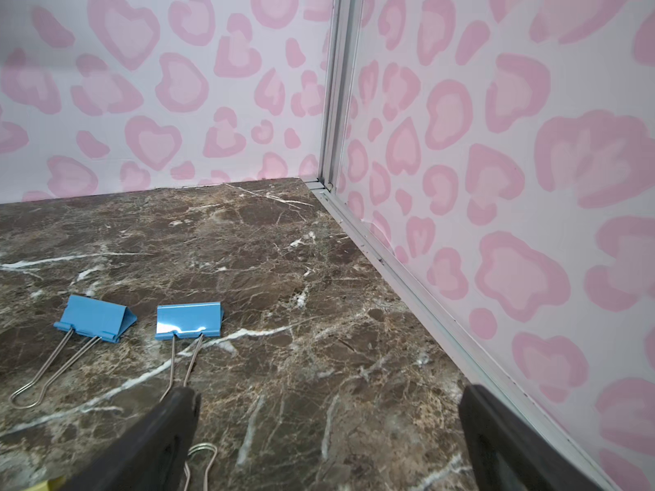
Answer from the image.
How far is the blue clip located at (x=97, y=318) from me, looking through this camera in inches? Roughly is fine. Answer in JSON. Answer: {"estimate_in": 9}
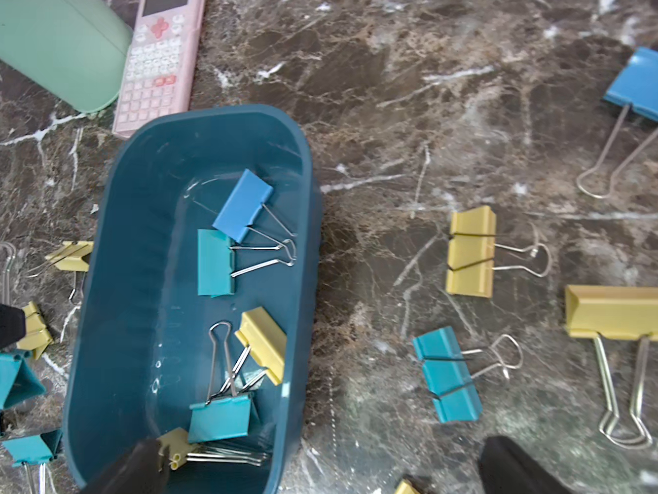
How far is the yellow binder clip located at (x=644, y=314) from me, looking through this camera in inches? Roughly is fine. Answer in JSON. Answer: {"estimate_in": 7}
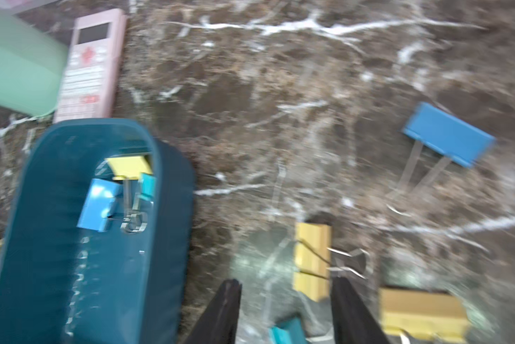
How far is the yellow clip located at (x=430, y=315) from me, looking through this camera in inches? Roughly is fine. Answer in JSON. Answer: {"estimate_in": 6}
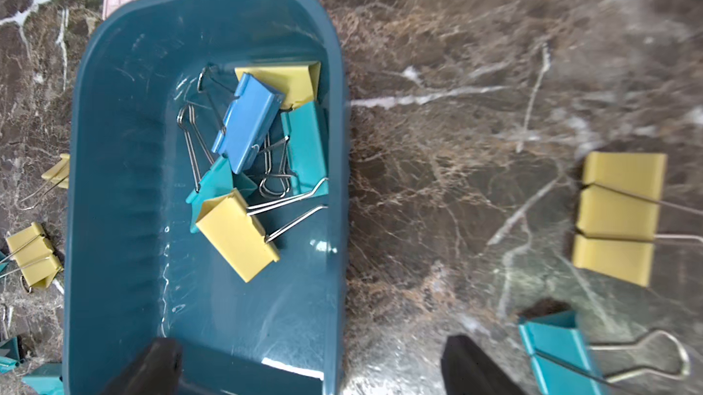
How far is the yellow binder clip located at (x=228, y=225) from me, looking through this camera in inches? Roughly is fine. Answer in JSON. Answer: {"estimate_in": 8}
